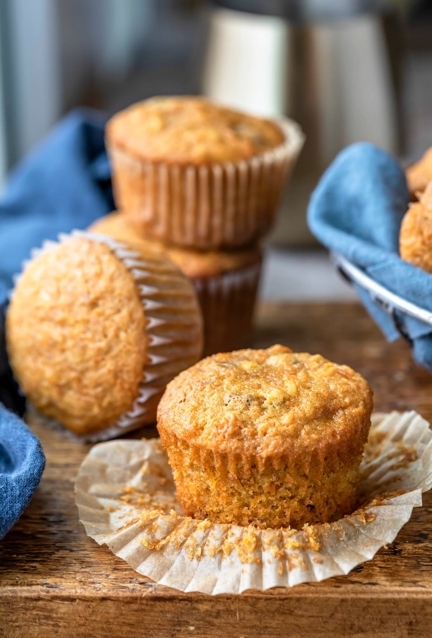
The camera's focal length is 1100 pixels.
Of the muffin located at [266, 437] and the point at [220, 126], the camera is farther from the point at [220, 126].
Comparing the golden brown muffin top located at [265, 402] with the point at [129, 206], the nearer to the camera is the golden brown muffin top located at [265, 402].
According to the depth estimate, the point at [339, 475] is 0.37 m from the camera.
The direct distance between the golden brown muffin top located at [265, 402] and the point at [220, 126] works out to 0.20 m.
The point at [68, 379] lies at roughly 0.44 m from the camera.
